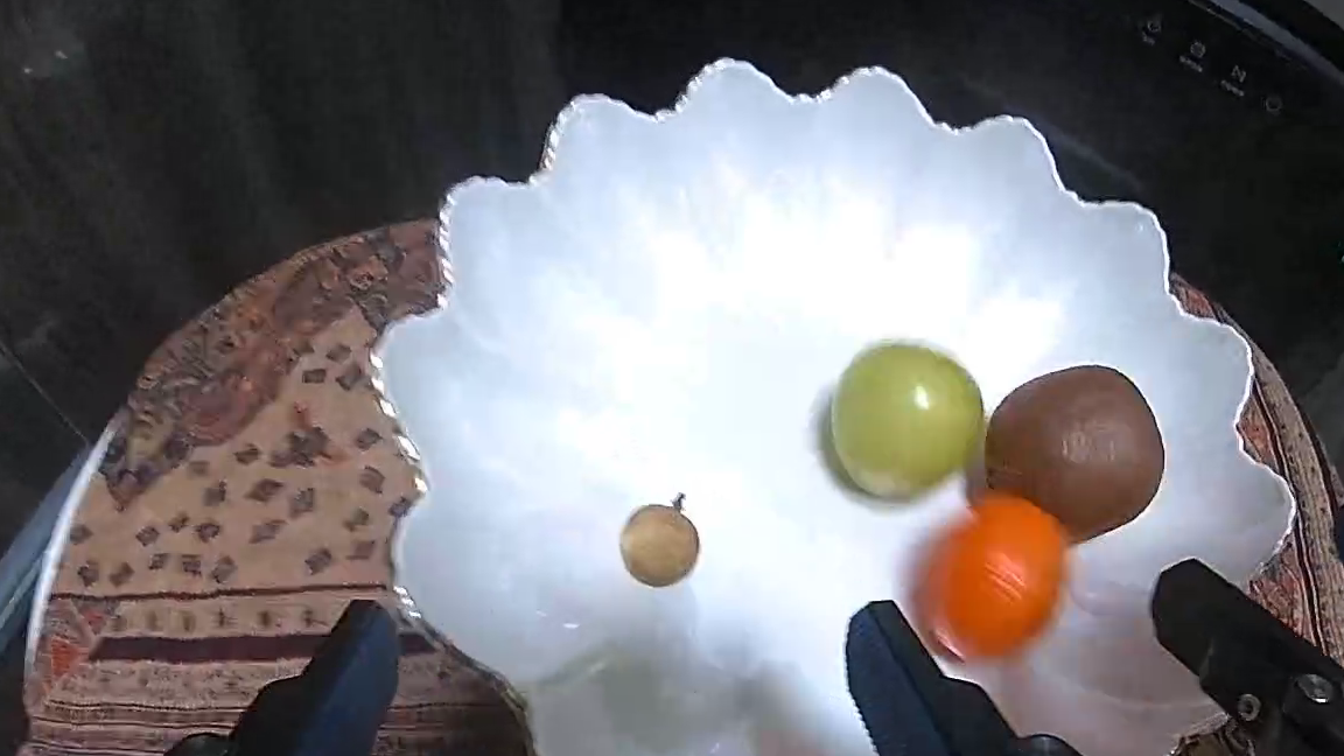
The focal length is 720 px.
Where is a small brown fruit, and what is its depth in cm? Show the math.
Position in the image: (659, 543)
Edge pixels: (641, 508), (678, 581)
Size in the image = √((678 − 641)² + (581 − 508)²) = 82 px
Real size ≈ 2.4 cm
Distance = focal length × real size ÷ size in the image = 720 × 2.4 ÷ 82 = 21.1 cm
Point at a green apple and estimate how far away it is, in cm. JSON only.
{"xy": [905, 405], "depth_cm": 19.9}
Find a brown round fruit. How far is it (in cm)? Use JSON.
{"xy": [1073, 442], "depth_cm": 18.5}
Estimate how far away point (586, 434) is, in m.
0.22
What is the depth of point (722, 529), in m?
0.22
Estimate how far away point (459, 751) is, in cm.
18.7
